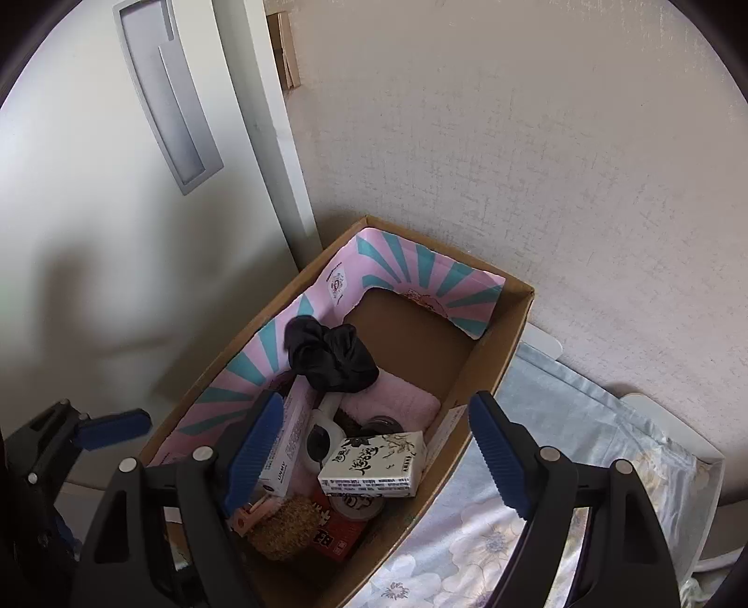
<question>Can I get the width of the black scrunchie? Round it. Tell me briefly.</question>
<answer>6 cm wide.</answer>
<question>Work out how far the floral cloth is from the camera's viewpoint. Round it. Tell me briefly.</question>
<answer>It's about 19 cm away.</answer>
<question>How long would a straight line from the black scrunchie @ [332, 353] to the floral cloth @ [485, 538] be? Round it. Tell me briefly.</question>
<answer>It comes to 23 cm.</answer>
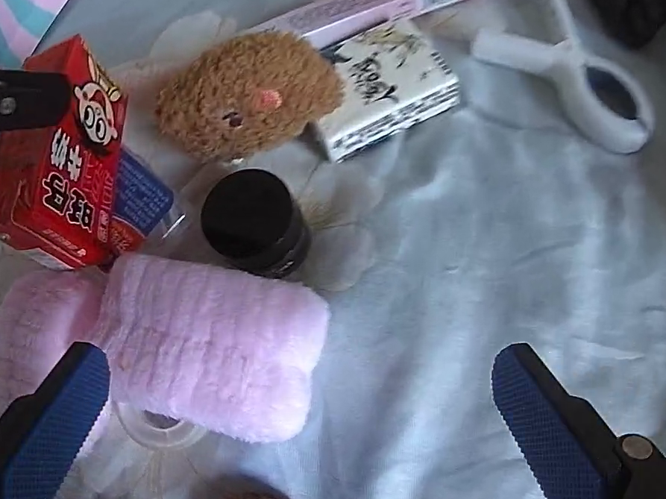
<question>Can I get the width of the black jar? Round it. Tell me briefly.</question>
<answer>4 cm wide.</answer>
<question>Work out how far the carton is from the camera's viewpoint. Round it. Tell me briefly.</question>
<answer>It's about 15 cm away.</answer>
<question>How long would a straight line from the white printed box @ [391, 97] to the rolled pink towel @ [209, 343] be? Round it. Tell me briefly.</question>
<answer>It comes to 12 cm.</answer>
